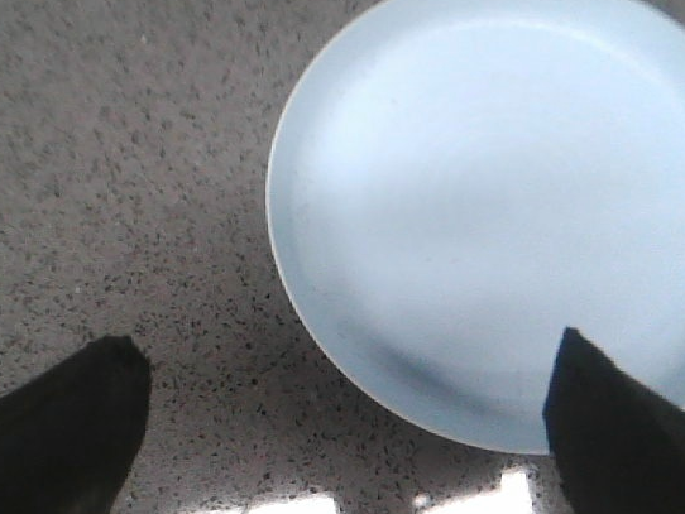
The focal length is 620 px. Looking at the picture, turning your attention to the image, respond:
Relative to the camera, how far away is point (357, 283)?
0.769 ft

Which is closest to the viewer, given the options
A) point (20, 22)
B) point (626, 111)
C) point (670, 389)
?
point (670, 389)

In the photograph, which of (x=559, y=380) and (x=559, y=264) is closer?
(x=559, y=380)

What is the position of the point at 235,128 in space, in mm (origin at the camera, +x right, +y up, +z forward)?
(-43, 52, 251)

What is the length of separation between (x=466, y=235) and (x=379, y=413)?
0.074 meters

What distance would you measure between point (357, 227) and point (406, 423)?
0.075 m

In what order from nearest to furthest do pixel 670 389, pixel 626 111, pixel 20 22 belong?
pixel 670 389 < pixel 626 111 < pixel 20 22

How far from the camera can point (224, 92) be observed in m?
0.255

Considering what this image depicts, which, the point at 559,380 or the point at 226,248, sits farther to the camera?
the point at 226,248

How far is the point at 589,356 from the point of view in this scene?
0.306 ft

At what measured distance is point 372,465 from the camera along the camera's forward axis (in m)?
0.222

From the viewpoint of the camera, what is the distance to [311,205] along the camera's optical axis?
0.777 feet

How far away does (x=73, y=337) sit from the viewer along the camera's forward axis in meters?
0.235

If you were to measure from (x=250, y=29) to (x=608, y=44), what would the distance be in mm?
147

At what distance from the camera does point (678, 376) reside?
0.716 feet

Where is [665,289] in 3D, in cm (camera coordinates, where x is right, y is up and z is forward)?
(11.9, -1.2, 22.9)

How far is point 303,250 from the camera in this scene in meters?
0.229

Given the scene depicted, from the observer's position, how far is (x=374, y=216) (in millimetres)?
241

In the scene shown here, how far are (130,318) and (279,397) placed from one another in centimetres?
6.4

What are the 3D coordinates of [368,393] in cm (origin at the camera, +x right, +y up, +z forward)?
(0.9, -4.5, 20.7)

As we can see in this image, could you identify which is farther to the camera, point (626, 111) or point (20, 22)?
point (20, 22)

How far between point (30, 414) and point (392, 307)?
16.6cm

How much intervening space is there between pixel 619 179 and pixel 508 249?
0.052 metres
